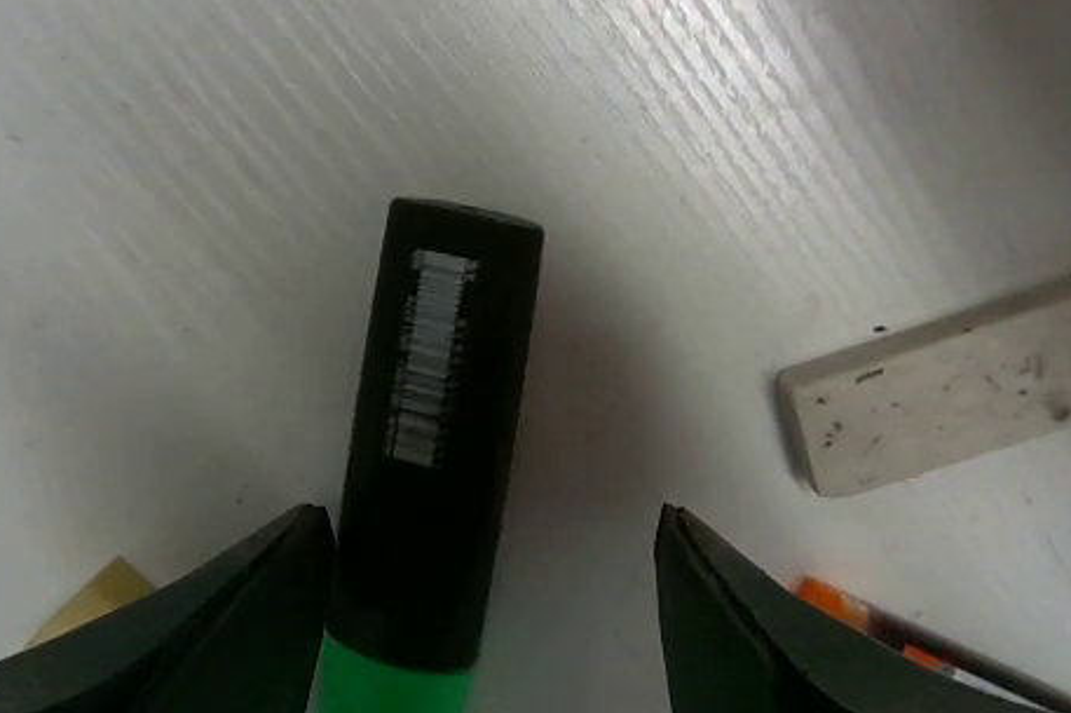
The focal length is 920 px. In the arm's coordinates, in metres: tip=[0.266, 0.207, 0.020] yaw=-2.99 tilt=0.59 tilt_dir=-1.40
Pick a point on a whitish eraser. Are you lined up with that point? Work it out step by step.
Whitish eraser: at (994, 376)
Spot straight below the gripper: (491, 528)
Error right in the picture ≈ 0.076 m
Error up in the picture ≈ 0.027 m
Picture right, in the arm's axes = (cos(yaw), sin(yaw)) = (cos(-2.99), sin(-2.99)) = (-0.989, -0.151)
Picture up, in the arm's axes = (-sin(yaw), cos(yaw)) = (0.151, -0.989)
Move = error right × picture right + error up × picture up = 0.076 × (-0.989, -0.151) + 0.027 × (0.151, -0.989) = (-0.071, -0.038) m
Goal = tip + move = (0.266, 0.207) + (-0.071, -0.038) = (0.195, 0.169) m
Distance to move = √((-0.071)² + (-0.038)²) = 0.081 m
Lined up (within 0.02 m)? 0.081 ≥ 0.02, so no
